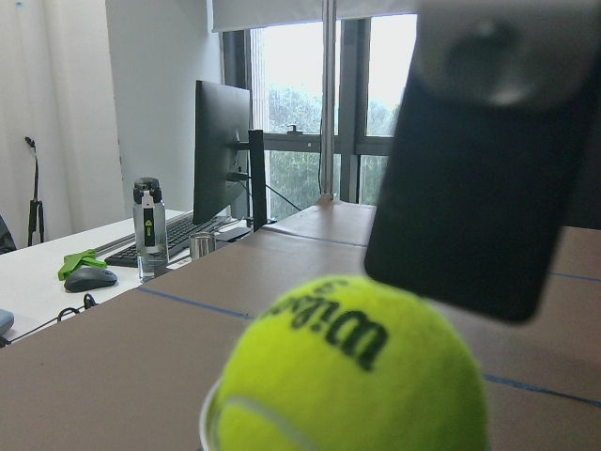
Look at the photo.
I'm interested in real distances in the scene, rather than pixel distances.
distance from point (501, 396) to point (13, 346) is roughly 585 mm
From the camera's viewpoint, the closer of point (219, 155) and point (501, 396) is point (501, 396).
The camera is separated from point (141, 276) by 1044 mm.
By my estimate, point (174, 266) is 951 mm from the camera.
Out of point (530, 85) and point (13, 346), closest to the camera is point (530, 85).
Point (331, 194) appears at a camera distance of 1442 mm.
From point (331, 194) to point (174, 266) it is 650 mm.
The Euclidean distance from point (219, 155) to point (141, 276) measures 356 mm.
